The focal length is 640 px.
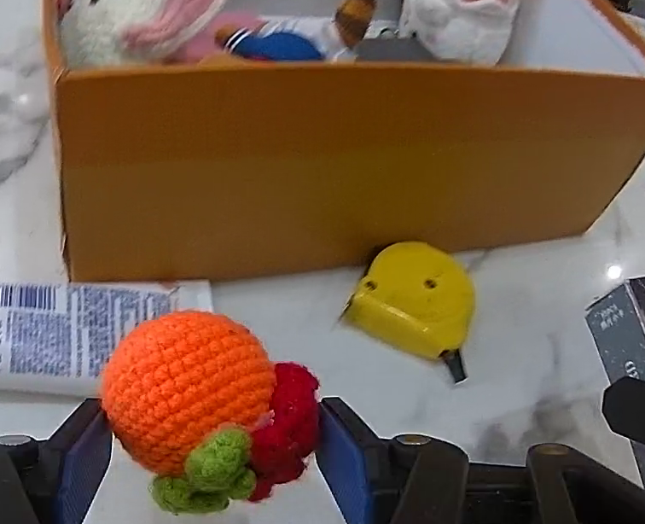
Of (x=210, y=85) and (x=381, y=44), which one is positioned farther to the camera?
(x=381, y=44)

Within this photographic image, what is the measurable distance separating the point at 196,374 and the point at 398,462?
4.4cm

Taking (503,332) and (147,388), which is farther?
(503,332)

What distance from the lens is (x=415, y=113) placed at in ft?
0.710

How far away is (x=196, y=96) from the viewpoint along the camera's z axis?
0.180m

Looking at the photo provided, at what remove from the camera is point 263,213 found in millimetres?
233

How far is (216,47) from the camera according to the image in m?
0.267

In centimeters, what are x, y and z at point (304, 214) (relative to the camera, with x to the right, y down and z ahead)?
(-0.7, -1.8, 24.1)

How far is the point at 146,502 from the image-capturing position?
202mm

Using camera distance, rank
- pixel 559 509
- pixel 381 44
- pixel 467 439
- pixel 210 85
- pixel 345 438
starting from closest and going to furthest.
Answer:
pixel 559 509 → pixel 345 438 → pixel 210 85 → pixel 467 439 → pixel 381 44

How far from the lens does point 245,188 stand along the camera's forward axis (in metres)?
0.219

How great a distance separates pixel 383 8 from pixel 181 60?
210 mm

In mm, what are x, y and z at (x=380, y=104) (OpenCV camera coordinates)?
(20, -52, 207)

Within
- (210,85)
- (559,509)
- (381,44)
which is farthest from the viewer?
(381,44)

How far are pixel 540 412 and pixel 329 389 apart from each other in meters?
0.097

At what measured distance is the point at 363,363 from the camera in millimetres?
258

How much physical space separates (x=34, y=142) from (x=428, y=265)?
197mm

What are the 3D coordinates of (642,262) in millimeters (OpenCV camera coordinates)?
(191, 0, 347)

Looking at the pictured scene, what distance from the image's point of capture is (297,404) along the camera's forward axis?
0.433ft

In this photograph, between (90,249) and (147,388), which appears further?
(90,249)

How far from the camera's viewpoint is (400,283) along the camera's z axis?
0.264m

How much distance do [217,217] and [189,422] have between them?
4.56 inches

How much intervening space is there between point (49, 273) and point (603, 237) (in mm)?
295
